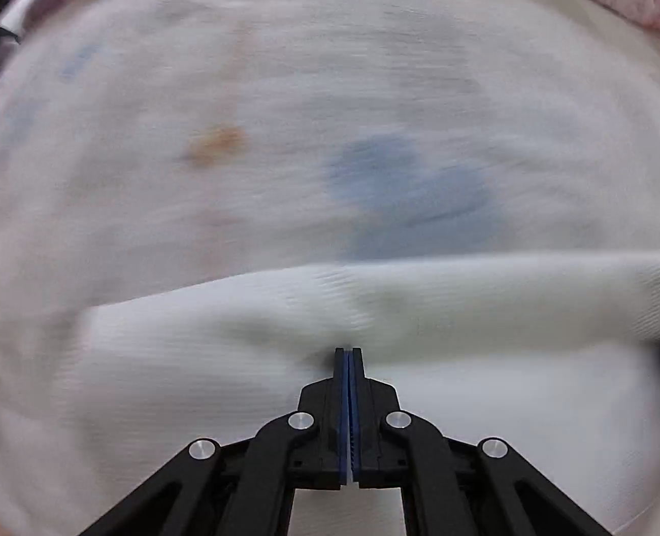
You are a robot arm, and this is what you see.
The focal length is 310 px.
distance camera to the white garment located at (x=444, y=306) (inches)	4.9
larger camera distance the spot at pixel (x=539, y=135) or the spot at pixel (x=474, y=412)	spot at pixel (x=539, y=135)
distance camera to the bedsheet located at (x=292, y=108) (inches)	7.4
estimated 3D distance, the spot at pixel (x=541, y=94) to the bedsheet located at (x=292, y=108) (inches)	7.5
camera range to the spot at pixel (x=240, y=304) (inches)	4.9
